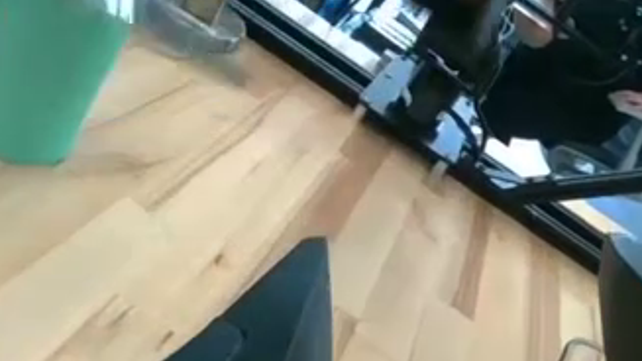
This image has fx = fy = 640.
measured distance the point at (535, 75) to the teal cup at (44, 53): 71.7 inches.
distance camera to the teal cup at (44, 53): 14.5 inches.
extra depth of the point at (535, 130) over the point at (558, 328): 57.2 inches.
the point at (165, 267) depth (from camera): 16.1 inches.
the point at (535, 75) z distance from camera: 77.3 inches.
